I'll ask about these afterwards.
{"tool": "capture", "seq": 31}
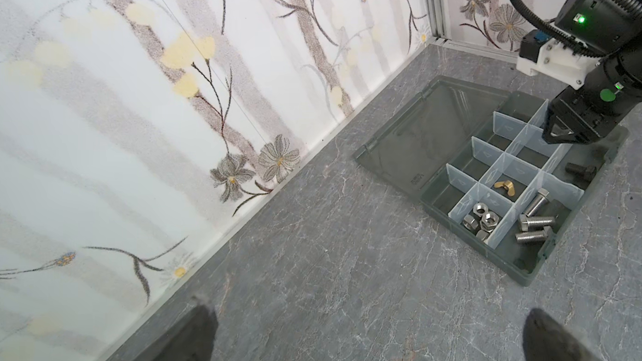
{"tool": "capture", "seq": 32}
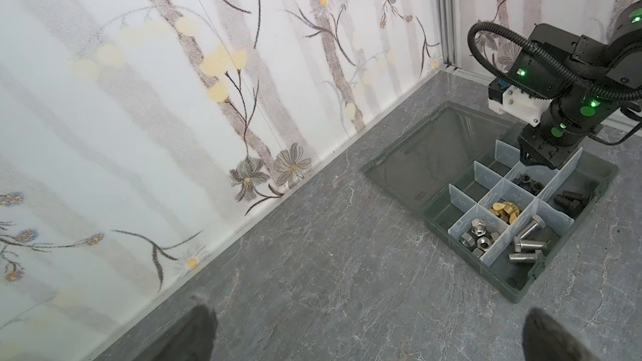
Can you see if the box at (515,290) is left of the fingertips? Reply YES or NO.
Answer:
NO
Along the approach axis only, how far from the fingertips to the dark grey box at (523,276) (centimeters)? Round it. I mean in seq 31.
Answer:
23 cm
